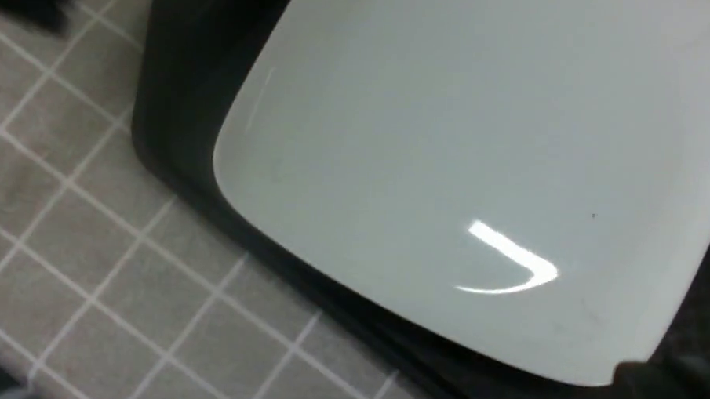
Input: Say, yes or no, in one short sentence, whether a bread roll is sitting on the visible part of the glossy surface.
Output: No, there is no bread roll on it.
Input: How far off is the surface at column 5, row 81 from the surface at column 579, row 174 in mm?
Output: 311
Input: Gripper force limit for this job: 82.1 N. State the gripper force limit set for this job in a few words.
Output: 82.1 N
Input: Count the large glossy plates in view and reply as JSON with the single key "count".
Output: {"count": 1}
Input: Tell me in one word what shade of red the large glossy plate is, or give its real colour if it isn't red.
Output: White
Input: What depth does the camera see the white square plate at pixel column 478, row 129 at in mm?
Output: 378
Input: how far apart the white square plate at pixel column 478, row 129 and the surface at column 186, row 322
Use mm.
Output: 181
